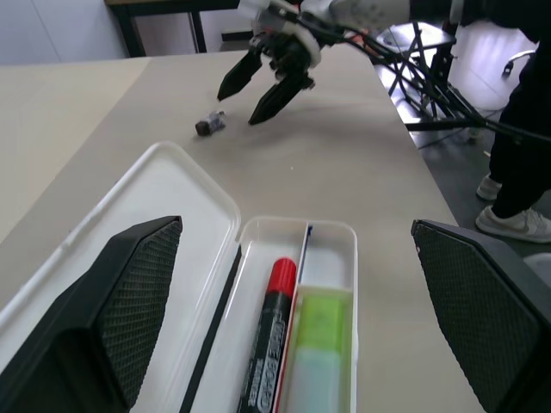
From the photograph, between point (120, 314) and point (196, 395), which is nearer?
point (120, 314)

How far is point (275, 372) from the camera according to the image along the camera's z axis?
0.577 feet

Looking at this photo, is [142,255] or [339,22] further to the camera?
[339,22]

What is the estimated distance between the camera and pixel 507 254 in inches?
2.71

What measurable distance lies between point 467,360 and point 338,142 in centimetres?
32.0

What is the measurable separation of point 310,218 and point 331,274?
0.064 meters

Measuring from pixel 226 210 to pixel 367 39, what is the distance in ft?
0.903

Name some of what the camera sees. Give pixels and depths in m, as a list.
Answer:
- stubby green highlighter [316, 350]: 0.183 m
- pencil case [198, 207]: 0.220 m
- slim red-capped black marker [267, 332]: 0.189 m

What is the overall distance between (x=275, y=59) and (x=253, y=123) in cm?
6.6

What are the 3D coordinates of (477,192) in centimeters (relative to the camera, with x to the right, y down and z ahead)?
(63.7, -5.1, 105.6)

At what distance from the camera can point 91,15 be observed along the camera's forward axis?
96.6 cm

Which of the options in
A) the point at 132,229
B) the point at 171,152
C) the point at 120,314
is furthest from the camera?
the point at 171,152

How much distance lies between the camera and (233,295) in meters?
0.229

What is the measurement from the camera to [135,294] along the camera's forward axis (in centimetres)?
6.8

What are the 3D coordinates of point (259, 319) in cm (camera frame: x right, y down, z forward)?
(-0.9, 6.6, 20.0)

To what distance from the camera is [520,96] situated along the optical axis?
85.2 cm

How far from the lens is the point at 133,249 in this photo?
71mm

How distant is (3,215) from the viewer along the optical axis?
32.3 cm
